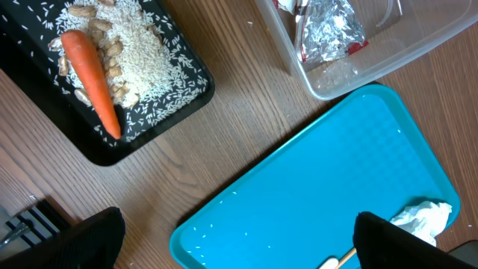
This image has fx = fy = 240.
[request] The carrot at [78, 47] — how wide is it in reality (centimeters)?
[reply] 2.6
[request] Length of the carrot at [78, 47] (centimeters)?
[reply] 12.6
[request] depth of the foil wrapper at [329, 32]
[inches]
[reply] 11.1
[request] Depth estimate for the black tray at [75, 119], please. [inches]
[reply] 12.2
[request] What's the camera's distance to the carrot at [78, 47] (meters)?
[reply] 0.259
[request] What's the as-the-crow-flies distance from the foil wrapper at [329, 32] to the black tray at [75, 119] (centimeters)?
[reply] 33.4
